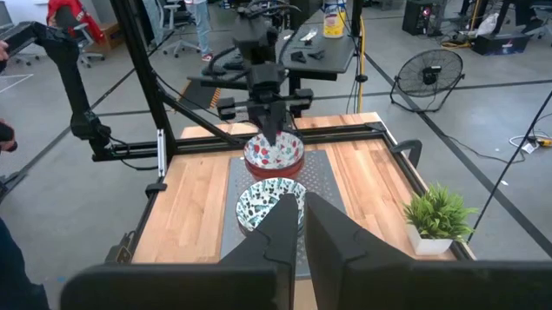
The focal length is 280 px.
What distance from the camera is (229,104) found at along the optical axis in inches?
20.37

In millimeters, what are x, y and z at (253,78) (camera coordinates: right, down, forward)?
(-40, -136, 503)

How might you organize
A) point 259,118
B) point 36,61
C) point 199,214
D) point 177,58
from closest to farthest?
point 259,118 < point 199,214 < point 177,58 < point 36,61

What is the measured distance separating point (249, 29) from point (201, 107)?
8.715 ft

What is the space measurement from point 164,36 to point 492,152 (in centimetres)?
482.8

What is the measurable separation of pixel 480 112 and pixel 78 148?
149.89 inches

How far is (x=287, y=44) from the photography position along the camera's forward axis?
1395 mm

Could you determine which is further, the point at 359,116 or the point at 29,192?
the point at 29,192

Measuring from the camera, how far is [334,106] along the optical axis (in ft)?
9.351

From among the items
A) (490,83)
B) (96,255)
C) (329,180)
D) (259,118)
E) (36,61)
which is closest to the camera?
(259,118)

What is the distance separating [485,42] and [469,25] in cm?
57.0

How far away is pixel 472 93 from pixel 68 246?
382.2 cm

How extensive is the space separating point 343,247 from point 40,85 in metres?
5.342

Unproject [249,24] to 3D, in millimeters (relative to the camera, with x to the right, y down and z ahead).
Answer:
(-47, -235, 507)

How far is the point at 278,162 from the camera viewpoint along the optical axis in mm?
547

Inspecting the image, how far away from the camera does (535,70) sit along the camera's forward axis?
131.24 inches

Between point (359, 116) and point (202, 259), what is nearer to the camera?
point (202, 259)

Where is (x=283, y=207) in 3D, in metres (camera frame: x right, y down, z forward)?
(0.002, 0.016, 0.089)

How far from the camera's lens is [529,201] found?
5.925 ft

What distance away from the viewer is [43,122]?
3096 millimetres

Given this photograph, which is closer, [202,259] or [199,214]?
[202,259]

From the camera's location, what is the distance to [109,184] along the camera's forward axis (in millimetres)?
2168

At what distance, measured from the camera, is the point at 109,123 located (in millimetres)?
2928
